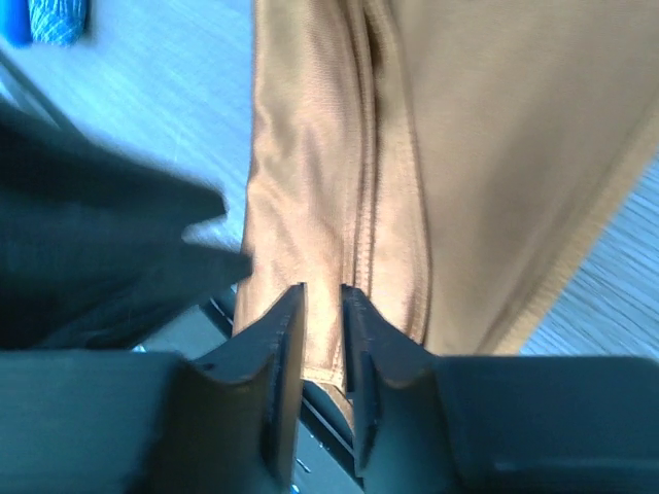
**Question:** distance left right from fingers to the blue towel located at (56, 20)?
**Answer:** left by 20.4 centimeters

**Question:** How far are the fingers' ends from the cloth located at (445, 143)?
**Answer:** 8.2 centimeters

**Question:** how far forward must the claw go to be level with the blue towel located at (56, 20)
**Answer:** 23.9 centimeters

